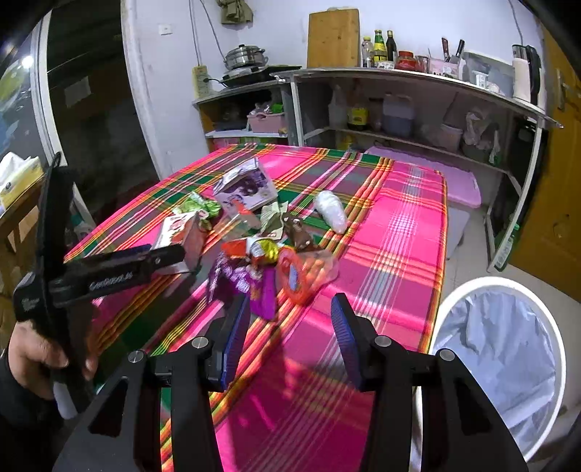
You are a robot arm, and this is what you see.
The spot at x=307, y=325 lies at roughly 17 centimetres from the camera.
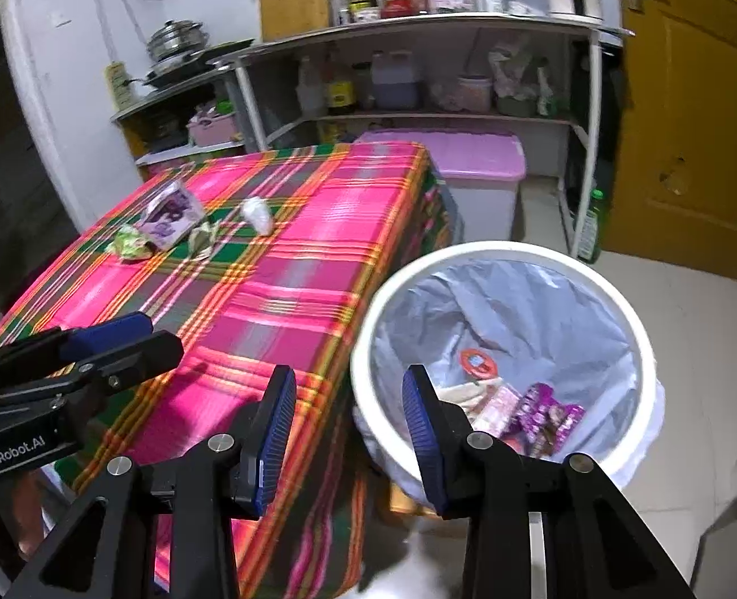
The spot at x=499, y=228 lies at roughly 92 centimetres from the camera.
